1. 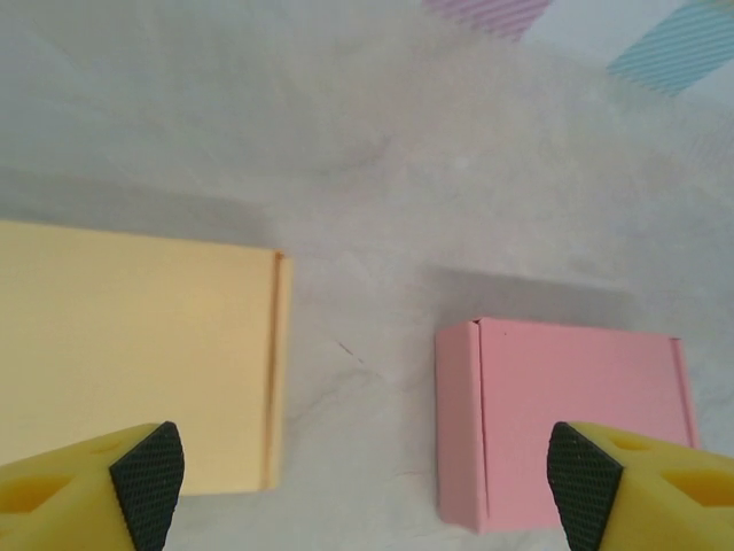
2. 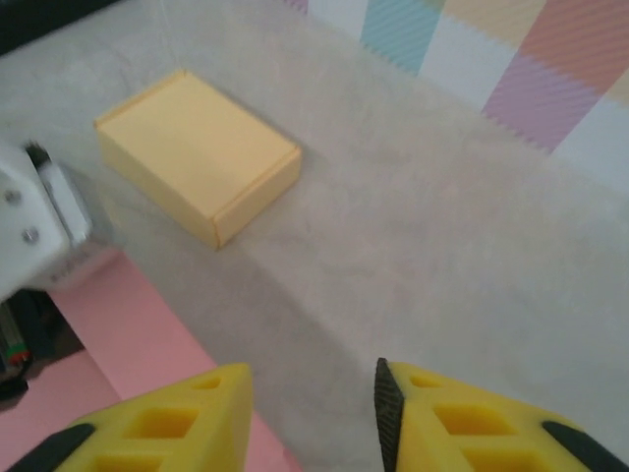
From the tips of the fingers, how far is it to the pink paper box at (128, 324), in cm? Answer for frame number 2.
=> about 12.3 cm
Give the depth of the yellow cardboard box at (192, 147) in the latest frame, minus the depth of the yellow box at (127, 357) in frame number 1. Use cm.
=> 15.0 cm
